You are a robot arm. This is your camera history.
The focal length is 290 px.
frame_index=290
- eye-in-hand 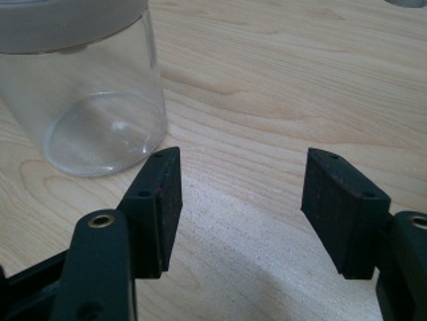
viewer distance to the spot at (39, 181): 6 inches.
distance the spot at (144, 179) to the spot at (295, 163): 4 inches.
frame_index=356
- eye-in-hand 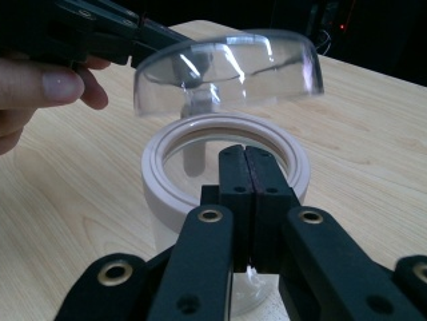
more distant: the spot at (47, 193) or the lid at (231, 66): The spot at (47, 193).
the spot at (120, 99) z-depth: 14 inches.
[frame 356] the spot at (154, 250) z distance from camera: 8 inches.
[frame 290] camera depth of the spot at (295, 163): 7 inches.
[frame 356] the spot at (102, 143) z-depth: 12 inches.
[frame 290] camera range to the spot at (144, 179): 3 inches.
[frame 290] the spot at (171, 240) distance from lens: 3 inches.
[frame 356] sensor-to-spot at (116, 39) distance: 5 inches.
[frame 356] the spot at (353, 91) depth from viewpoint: 16 inches.
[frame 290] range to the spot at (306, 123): 7 inches.
